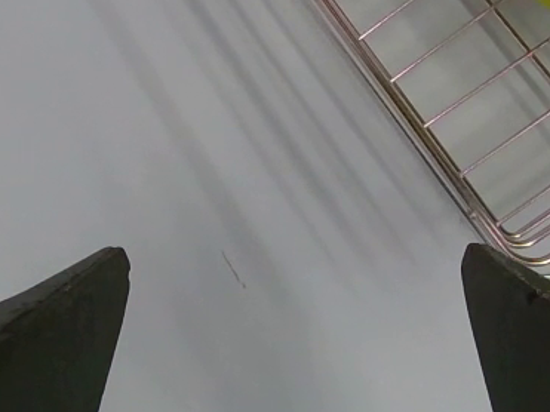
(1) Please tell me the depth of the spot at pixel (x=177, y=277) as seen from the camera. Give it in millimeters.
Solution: Around 346 mm.
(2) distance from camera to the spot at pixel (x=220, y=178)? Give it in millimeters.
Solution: Around 345 mm.
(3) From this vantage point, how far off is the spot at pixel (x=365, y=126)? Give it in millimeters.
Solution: Around 326 mm.
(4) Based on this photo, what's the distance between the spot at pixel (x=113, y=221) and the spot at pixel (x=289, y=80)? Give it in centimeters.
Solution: Around 13.8 cm.
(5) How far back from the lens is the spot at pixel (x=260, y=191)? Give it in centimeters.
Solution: Around 33.8 cm.
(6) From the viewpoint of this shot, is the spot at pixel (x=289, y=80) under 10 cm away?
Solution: No.
